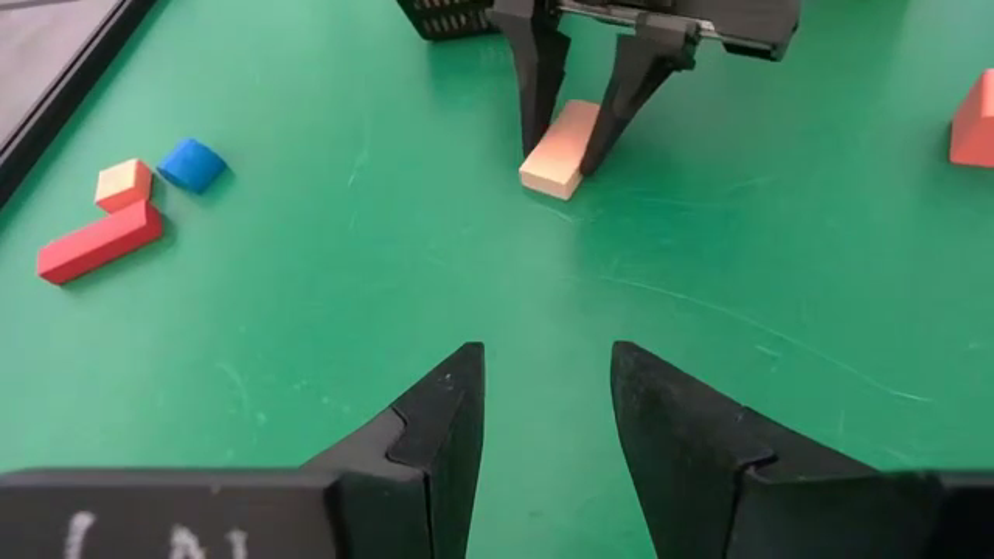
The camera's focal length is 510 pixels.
Q1. Is the cube at (x=126, y=179) more or less of a hazard to an arm working on the right side of the view than to one on the left?
A1. Less.

Q2. Would someone who claims the red block at (x=115, y=235) lies left of the image centre be mistaken?
A2. No.

